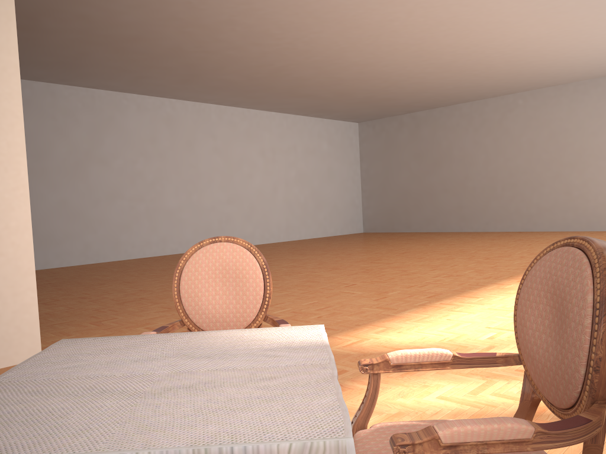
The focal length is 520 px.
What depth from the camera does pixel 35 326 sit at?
3.89m

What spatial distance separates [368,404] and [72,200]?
11.6 meters

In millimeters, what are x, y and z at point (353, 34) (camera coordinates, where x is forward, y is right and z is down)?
(9161, 873, -3474)

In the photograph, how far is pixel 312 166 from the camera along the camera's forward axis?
17340 millimetres

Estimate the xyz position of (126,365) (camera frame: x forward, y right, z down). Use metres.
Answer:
(1.24, -0.42, 0.31)

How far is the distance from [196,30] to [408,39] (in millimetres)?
3813

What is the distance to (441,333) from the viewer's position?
407cm

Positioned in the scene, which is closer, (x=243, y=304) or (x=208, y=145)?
(x=243, y=304)

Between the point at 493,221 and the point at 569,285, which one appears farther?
the point at 493,221

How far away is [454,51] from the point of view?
415 inches

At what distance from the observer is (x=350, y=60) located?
10.8m

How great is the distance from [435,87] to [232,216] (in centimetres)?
652

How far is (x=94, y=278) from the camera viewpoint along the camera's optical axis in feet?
29.4

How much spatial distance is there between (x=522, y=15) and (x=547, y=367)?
8965 millimetres

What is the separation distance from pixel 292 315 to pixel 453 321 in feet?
4.89

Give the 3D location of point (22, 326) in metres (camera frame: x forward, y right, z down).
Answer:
(3.83, -2.04, 0.68)

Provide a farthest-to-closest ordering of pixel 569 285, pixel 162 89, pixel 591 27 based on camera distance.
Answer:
pixel 162 89 > pixel 591 27 > pixel 569 285

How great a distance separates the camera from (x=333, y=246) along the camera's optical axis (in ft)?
44.2

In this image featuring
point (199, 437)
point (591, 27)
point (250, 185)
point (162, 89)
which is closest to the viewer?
point (199, 437)

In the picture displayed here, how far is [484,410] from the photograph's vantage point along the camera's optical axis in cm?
254

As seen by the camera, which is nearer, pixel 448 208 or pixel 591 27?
pixel 591 27

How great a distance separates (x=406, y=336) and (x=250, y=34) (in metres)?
6.60

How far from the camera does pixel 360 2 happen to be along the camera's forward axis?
7.73 metres
